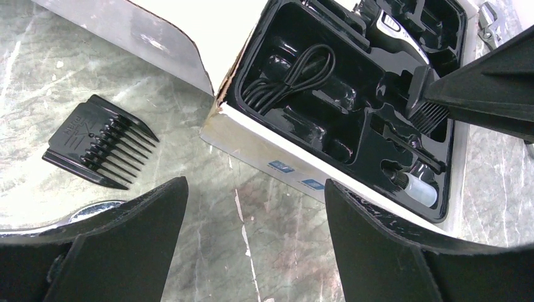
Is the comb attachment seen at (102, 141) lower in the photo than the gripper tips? no
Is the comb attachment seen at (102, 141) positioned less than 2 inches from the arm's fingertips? no
